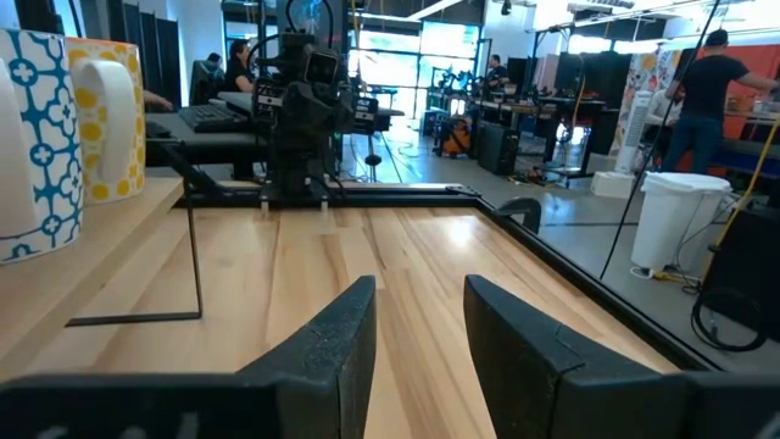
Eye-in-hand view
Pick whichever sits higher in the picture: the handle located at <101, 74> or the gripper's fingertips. the handle located at <101, 74>
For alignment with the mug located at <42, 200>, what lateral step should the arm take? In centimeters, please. 17.9 centimeters to the left
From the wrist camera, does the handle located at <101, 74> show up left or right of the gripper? left
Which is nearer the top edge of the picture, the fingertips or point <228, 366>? the fingertips
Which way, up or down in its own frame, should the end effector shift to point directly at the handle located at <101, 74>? up
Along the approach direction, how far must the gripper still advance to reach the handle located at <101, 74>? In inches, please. 5.9 inches
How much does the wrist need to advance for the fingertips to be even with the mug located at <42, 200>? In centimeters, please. 8.8 centimeters
